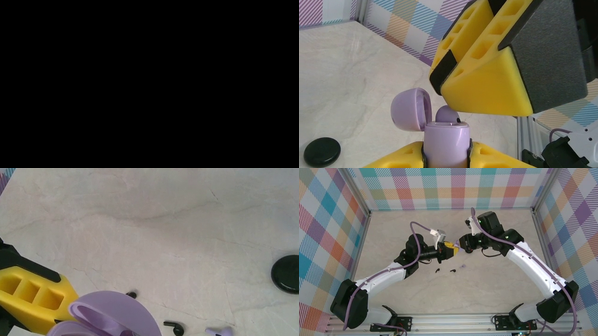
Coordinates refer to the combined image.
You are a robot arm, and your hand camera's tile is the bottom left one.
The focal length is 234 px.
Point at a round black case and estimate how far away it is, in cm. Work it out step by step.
Position in the image: (292, 274)
Edge pixels: (290, 255), (290, 293)
Span in pixels = 293 - 255 = 38 px
Real span ≈ 4.8 cm
Distance = focal length · real span / span in pixels = 234 · 4.8 / 38 = 29.6 cm
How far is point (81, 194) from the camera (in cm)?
49.3
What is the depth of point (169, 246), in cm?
37.9
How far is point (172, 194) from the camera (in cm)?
40.1
